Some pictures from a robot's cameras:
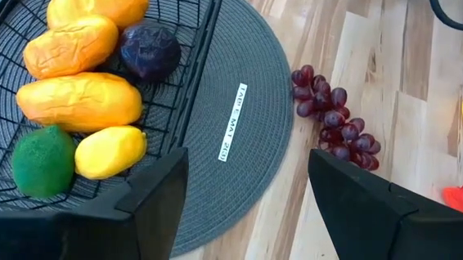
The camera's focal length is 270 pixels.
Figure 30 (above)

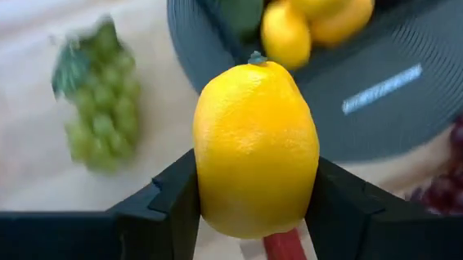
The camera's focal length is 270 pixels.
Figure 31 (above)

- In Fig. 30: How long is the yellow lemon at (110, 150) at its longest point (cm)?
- Around 7.0 cm.
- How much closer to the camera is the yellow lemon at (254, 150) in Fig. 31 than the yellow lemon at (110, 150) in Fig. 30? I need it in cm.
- 16.5 cm.
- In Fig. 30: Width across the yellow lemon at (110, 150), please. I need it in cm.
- Around 4.3 cm.
